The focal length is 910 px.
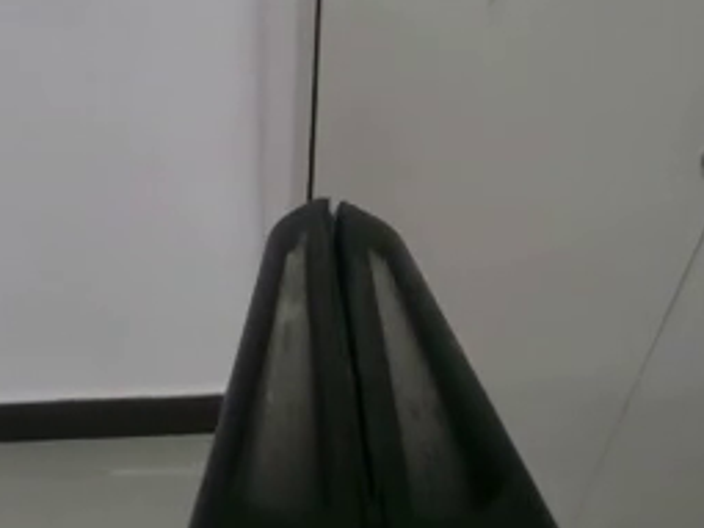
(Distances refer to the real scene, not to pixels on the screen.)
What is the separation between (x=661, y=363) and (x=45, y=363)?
0.653m

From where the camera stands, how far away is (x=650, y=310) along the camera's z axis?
0.639 metres

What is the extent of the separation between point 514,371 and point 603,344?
64mm

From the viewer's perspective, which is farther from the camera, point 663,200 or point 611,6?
point 663,200

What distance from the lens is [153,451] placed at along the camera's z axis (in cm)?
108.3

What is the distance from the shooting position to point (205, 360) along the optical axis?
1034 mm

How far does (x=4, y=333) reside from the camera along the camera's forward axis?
95.5 centimetres

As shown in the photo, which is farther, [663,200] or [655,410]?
[655,410]

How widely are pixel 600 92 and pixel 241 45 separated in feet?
1.183

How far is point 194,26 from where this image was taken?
2.458 feet

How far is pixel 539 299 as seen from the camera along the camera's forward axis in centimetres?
61.5

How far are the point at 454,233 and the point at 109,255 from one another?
0.463 meters

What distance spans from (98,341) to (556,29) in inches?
26.60

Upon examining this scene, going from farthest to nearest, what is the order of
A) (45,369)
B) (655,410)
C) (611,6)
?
1. (45,369)
2. (655,410)
3. (611,6)

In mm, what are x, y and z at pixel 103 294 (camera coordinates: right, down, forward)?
(-266, 33, 939)

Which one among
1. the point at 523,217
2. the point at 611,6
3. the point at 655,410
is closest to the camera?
the point at 611,6

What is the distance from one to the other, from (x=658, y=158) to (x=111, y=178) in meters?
0.502

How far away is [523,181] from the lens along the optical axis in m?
0.540

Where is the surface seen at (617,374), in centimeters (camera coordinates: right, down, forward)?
(19.1, 8.1, 68.3)

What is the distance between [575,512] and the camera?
0.813 m

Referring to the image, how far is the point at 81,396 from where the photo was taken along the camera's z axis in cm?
104.3

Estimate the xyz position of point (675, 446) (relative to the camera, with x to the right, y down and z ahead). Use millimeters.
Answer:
(260, 149, 764)

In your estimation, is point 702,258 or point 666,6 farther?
point 702,258
